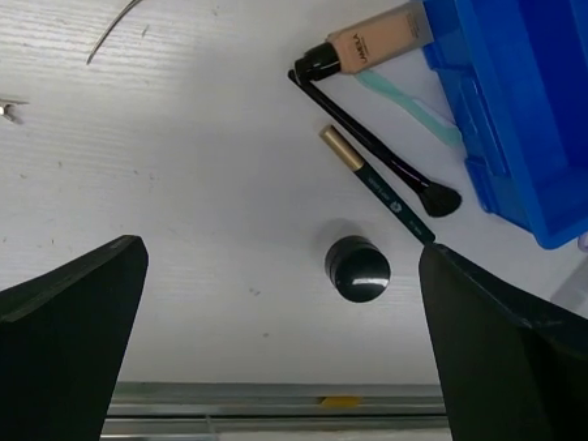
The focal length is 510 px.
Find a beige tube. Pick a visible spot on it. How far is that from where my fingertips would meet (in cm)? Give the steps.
Where the fingertips would meet: at (279, 250), depth: about 14.9 cm
Beige tube: at (396, 31), depth: about 35.5 cm
Forward = object depth - fingertip depth = 35.5 - 14.9 = 20.6 cm
Right of the fingertips: about 7.3 cm
Down from the fingertips: about -12.8 cm
Distance = sqrt(forward^2 + right^2 + down^2) = sqrt(20.6^2 + 7.3^2 + (-12.8)^2) = 25.3 cm
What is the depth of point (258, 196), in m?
0.393
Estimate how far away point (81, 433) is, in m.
0.110
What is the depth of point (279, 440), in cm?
43.9
